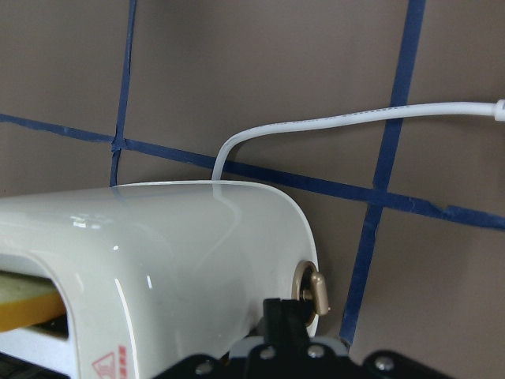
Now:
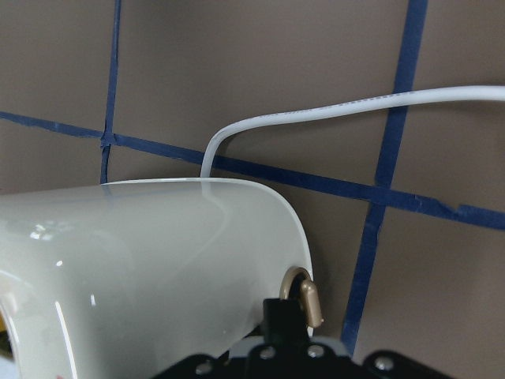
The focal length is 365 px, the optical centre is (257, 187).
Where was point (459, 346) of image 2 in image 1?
[448, 331]
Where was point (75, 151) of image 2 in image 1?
[84, 154]
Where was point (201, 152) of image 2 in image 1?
[212, 157]
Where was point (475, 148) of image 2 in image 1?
[462, 156]
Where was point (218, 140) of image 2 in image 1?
[229, 146]
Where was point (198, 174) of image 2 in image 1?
[209, 178]
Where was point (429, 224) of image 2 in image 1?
[422, 223]
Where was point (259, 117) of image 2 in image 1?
[268, 125]
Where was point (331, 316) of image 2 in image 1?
[333, 306]
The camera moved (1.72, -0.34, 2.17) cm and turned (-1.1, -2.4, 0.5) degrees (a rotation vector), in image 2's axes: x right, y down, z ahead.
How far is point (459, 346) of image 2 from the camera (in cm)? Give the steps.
In image 1: (448, 331)
Lens distortion: small
With the camera's turn undone = (448, 331) rotated by (1.1, 2.4, -0.5) degrees = (468, 324)
Shift in y = 324 - 346 = -22 px
Pixels from centre = 324 - 187 = 137 px
Depth = (focal length * move down - pixels from centre * move ahead) / shift = (365 * (-0.34) - 137 * 2.17) / (-22) = (-124.1 - 297.29) / (-22) = -421.39 / (-22) = 19.2 cm
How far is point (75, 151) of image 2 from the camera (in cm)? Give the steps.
In image 1: (84, 154)
Lens distortion: small
With the camera's turn undone = (84, 154) rotated by (1.1, 2.4, -0.5) degrees = (102, 149)
Shift in x = 102 - 75 = 27 px
Pixels from centre = 102 - 257 = -155 px
Depth = (focal length * move right - pixels from centre * move ahead) / shift = (365 * 1.72 - (-155) * 2.17) / 27 = (627.8 - (-336.35)) / 27 = 964.15 / 27 = 35.7 cm
